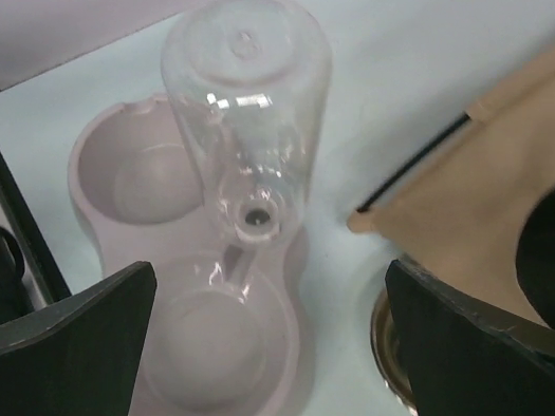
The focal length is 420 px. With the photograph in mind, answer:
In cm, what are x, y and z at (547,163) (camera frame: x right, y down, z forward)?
(14.5, -2.4, 22.3)

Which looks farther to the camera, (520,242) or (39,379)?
(520,242)

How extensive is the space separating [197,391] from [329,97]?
30.6 cm

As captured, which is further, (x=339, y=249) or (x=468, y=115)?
(x=339, y=249)

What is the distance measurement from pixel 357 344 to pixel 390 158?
18.0 centimetres

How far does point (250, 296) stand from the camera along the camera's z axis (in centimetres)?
31.0

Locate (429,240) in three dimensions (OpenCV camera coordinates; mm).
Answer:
(110, 24, 300)

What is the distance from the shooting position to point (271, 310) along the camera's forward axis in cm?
29.4

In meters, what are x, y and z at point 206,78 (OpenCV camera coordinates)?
(-0.026, -0.047, 0.151)

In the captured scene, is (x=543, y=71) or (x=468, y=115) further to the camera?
(x=468, y=115)

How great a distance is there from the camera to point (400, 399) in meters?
0.285

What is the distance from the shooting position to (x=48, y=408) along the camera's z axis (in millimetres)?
78

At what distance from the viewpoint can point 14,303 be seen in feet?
0.978

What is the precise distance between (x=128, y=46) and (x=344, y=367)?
401 mm

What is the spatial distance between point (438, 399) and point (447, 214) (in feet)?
0.647

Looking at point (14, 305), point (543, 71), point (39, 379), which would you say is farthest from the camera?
point (14, 305)

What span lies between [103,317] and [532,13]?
59.1cm

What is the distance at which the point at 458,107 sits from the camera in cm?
43.3

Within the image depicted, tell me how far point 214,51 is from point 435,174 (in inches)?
6.88

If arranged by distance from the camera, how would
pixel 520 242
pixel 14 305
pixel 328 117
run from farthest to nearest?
pixel 328 117 → pixel 14 305 → pixel 520 242

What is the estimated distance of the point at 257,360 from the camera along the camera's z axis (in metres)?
0.302

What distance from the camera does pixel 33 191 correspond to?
14.86 inches

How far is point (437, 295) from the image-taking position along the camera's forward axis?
10.6cm
